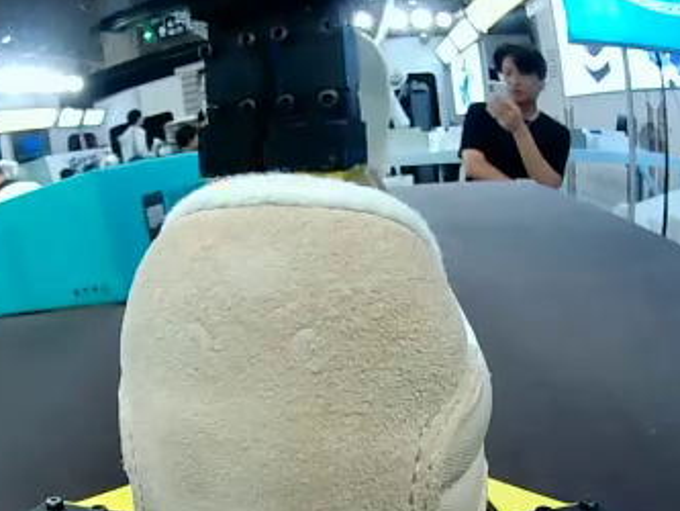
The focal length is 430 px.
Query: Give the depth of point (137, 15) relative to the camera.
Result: roughly 0.112 meters
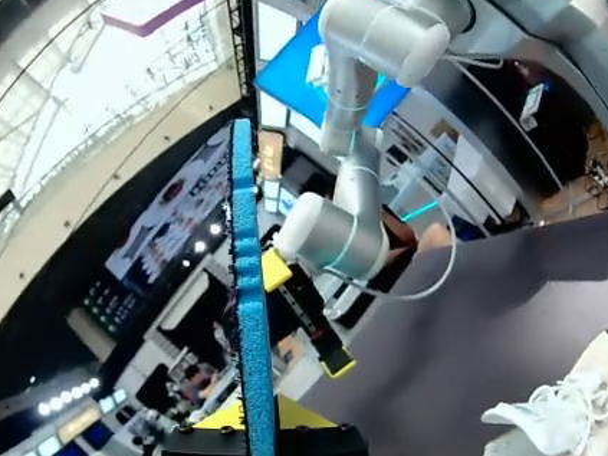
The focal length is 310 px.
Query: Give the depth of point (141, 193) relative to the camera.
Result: roughly 5.815 meters
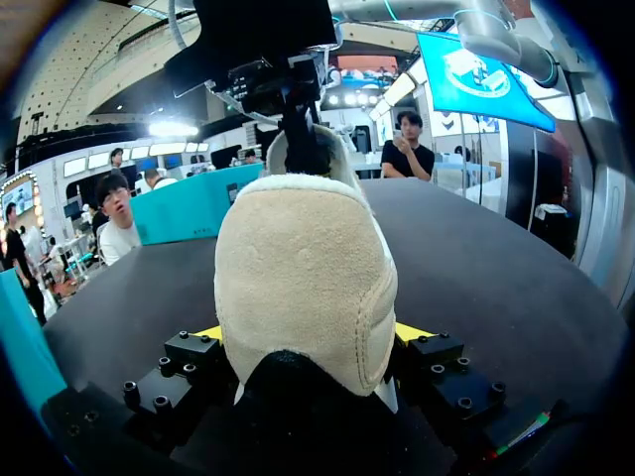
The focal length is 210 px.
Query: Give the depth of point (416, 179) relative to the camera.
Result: roughly 0.849 meters
